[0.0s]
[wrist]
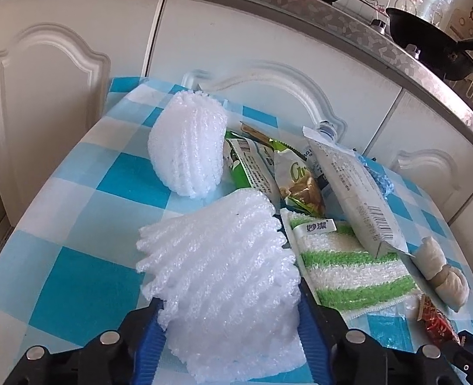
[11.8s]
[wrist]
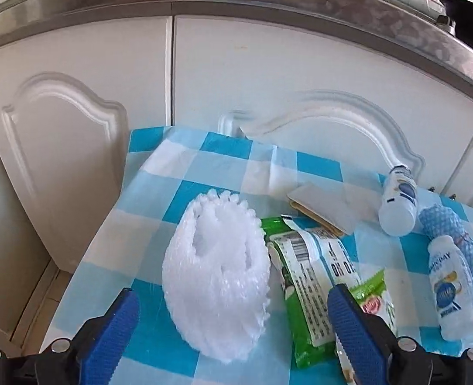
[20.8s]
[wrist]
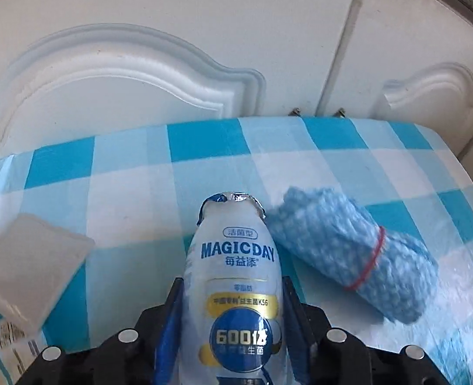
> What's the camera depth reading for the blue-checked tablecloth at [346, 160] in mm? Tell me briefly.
It's 201 millimetres away.
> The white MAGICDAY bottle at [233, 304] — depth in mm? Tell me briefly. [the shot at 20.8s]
85 millimetres.
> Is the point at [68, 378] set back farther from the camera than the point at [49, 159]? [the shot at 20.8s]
No.
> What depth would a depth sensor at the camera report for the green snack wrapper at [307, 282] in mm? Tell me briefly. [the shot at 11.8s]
It's about 165 millimetres away.
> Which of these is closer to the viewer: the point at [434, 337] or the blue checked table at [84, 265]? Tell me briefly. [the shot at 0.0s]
Going with the blue checked table at [84, 265].
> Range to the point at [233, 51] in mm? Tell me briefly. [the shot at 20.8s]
The camera is 173 millimetres from the point at [233, 51].
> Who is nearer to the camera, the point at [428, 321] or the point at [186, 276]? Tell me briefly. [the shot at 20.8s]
That would be the point at [186, 276].
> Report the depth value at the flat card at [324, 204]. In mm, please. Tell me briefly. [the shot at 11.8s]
230 millimetres or so.
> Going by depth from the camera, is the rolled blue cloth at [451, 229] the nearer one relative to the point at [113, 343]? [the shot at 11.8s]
No.
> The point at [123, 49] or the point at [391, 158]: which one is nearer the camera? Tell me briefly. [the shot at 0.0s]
The point at [123, 49] is closest.
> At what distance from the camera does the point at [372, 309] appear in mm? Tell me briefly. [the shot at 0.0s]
Looks like 166 millimetres.
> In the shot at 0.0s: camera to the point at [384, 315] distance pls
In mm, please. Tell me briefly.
Close to 184 millimetres.
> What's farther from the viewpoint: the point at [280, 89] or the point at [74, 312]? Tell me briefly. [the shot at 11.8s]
The point at [280, 89] lies farther out.
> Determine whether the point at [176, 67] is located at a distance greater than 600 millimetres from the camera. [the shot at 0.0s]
No.
